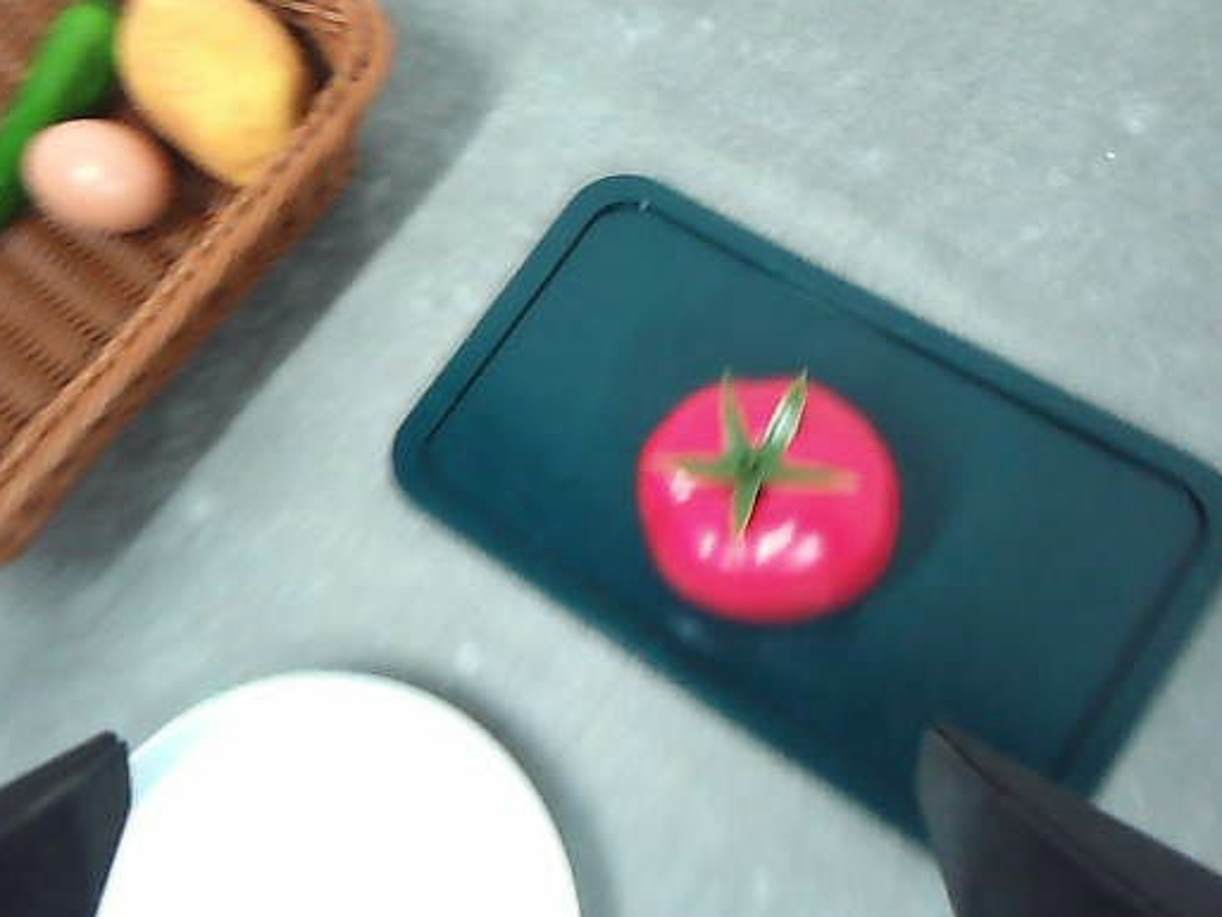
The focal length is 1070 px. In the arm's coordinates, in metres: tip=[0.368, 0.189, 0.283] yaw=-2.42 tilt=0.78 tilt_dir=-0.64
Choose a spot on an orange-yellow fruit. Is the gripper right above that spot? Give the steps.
Orange-yellow fruit: at (208, 70)
Going straight down, the gripper lands at: (672, 882)
Offset right in the image ≈ -0.150 m
Offset up in the image ≈ 0.272 m
Image right, in the arm's axes = (cos(yaw), sin(yaw)) = (cos(-2.42), sin(-2.42)) = (-0.751, -0.661)
Image up, in the arm's axes = (-sin(yaw), cos(yaw)) = (0.661, -0.751)
Move = offset right × image right + offset up × image up = -0.150 × (-0.751, -0.661) + 0.272 × (0.661, -0.751) = (0.292, -0.105) m
Goal = tip + move = (0.368, 0.189) + (0.292, -0.105) = (0.660, 0.084) m
Length of the move = √(0.292² + (-0.105)²) = 0.310 m
Lined up (within 0.02 m)? 0.310 ≥ 0.02, so no
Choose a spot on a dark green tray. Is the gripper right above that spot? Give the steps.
Dark green tray: at (1042, 594)
Going straight down, the gripper lands at: (672, 882)
Offset right in the image ≈ 0.127 m
Offset up in the image ≈ 0.091 m
Image right, in the arm's axes = (cos(yaw), sin(yaw)) = (cos(-2.42), sin(-2.42)) = (-0.751, -0.661)
Image up, in the arm's axes = (-sin(yaw), cos(yaw)) = (0.661, -0.751)
Move = offset right × image right + offset up × image up = 0.127 × (-0.751, -0.661) + 0.091 × (0.661, -0.751) = (-0.035, -0.152) m
Goal = tip + move = (0.368, 0.189) + (-0.035, -0.152) = (0.333, 0.037) m
Length of the move = √((-0.035)² + (-0.152)²) = 0.156 m
Lined up (within 0.02 m)? 0.156 ≥ 0.02, so no
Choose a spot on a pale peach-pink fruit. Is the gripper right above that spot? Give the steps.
Pale peach-pink fruit: at (96, 172)
Going straight down, the gripper lands at: (672, 882)
Offset right in the image ≈ -0.202 m
Offset up in the image ≈ 0.249 m
Image right, in the arm's axes = (cos(yaw), sin(yaw)) = (cos(-2.42), sin(-2.42)) = (-0.751, -0.661)
Image up, in the arm's axes = (-sin(yaw), cos(yaw)) = (0.661, -0.751)
Move = offset right × image right + offset up × image up = -0.202 × (-0.751, -0.661) + 0.249 × (0.661, -0.751) = (0.316, -0.053) m
Goal = tip + move = (0.368, 0.189) + (0.316, -0.053) = (0.684, 0.136) m
Length of the move = √(0.316² + (-0.053)²) = 0.320 m
Lined up (within 0.02 m)? 0.320 ≥ 0.02, so no
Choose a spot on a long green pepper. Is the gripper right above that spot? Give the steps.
Long green pepper: at (8, 139)
Going straight down, the gripper lands at: (672, 882)
Offset right in the image ≈ -0.247 m
Offset up in the image ≈ 0.275 m
Image right, in the arm's axes = (cos(yaw), sin(yaw)) = (cos(-2.42), sin(-2.42)) = (-0.751, -0.661)
Image up, in the arm's axes = (-sin(yaw), cos(yaw)) = (0.661, -0.751)
Move = offset right × image right + offset up × image up = -0.247 × (-0.751, -0.661) + 0.275 × (0.661, -0.751) = (0.367, -0.043) m
Goal = tip + move = (0.368, 0.189) + (0.367, -0.043) = (0.735, 0.146) m
Length of the move = √(0.367² + (-0.043)²) = 0.370 m
Lined up (within 0.02 m)? 0.370 ≥ 0.02, so no
